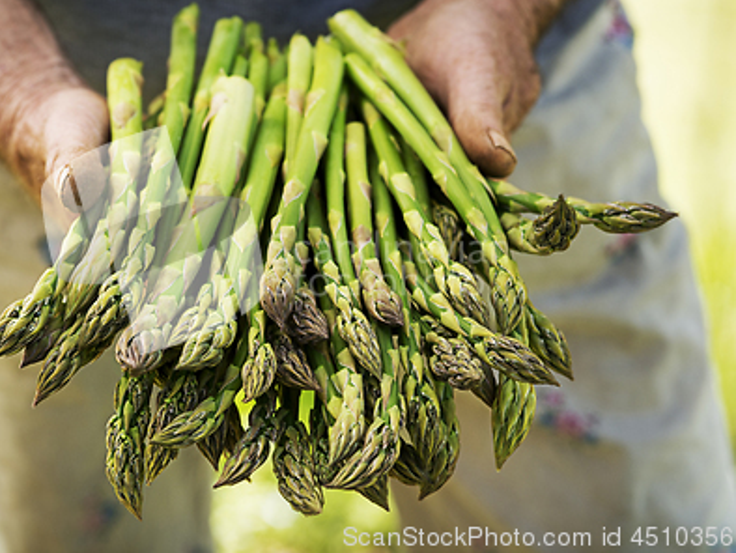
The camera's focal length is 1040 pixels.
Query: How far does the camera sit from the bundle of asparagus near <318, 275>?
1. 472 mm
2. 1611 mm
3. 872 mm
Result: 1
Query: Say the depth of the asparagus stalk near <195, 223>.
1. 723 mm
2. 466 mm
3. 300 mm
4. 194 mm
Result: 2
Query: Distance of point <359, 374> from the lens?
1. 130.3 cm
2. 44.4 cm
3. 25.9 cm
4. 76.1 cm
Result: 2
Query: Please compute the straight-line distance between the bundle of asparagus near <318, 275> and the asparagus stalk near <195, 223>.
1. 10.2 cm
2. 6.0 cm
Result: 2
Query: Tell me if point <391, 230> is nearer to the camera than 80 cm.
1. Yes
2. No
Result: 1
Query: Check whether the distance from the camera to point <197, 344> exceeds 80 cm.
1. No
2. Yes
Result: 1
